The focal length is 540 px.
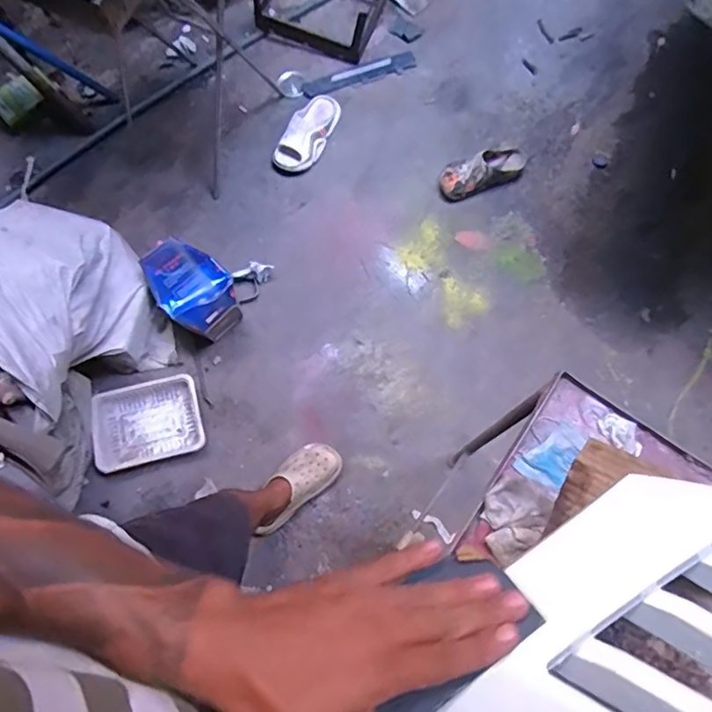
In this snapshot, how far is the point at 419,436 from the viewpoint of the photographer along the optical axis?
52.40 inches

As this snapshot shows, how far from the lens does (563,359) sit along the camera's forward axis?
54.81 inches

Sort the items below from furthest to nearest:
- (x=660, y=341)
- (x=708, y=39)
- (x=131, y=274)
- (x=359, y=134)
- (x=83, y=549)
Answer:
(x=708, y=39)
(x=359, y=134)
(x=660, y=341)
(x=131, y=274)
(x=83, y=549)

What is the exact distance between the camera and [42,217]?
1183mm

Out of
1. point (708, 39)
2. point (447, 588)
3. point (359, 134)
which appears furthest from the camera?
point (708, 39)

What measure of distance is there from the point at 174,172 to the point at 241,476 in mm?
857

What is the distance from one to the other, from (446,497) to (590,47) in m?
1.511

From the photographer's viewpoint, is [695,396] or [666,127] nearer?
[695,396]

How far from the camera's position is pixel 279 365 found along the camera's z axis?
1.411 meters

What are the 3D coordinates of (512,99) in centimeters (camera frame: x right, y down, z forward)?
(48.0, -78.4, 166.0)

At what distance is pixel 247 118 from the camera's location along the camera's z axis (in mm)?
1625

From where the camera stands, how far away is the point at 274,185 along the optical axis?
153.5cm

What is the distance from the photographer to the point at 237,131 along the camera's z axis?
1604 mm

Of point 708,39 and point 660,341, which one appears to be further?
point 708,39

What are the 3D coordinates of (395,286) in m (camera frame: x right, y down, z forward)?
(0.106, -0.189, 1.469)

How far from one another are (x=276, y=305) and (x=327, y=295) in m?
0.139

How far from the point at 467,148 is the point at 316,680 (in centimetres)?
160.4

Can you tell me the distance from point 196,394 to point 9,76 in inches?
42.87

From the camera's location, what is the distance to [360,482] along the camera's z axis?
131.6cm

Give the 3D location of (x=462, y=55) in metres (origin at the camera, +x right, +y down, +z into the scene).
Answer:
(0.339, -0.952, 1.721)

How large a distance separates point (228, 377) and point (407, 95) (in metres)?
1.010

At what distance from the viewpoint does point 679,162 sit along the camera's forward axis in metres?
1.637

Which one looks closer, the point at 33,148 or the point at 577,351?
the point at 577,351
